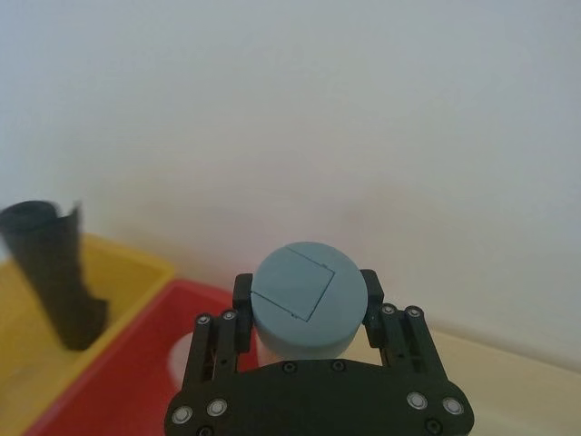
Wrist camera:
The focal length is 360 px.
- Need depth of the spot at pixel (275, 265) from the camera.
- Around 15.6 centimetres.
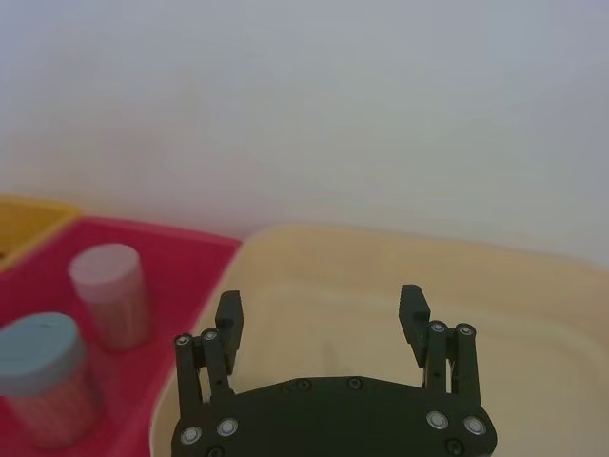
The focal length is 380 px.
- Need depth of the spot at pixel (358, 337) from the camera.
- Around 35.1 centimetres.
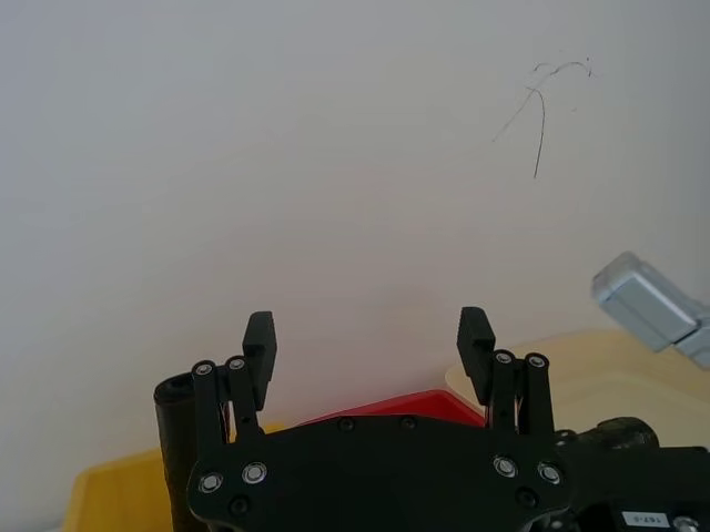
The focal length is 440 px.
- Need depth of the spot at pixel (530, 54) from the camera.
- Around 48.2 centimetres.
